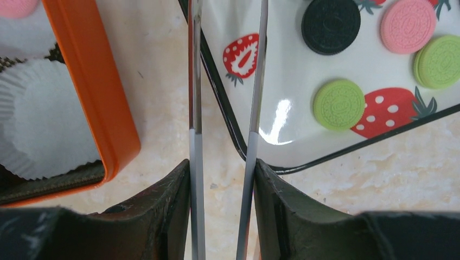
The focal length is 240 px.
1. In which lateral direction, left or right, does the green cookie at x=339, y=103 sit relative to the gripper?
Right.
2. The gripper must shift which way to line up with the pink cookie at x=408, y=25, left or right?
Right.
3. Would you need to slide right to line up with the strawberry tray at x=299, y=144? Reply YES or NO.
YES.
4. Looking at the image, does the orange box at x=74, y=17 sit to the right of the end effector? Reply YES or NO.
NO.
5. How far does the hand need to go straight ahead to be even with the pink cookie at x=408, y=25, in cm?
11.0 centimetres.
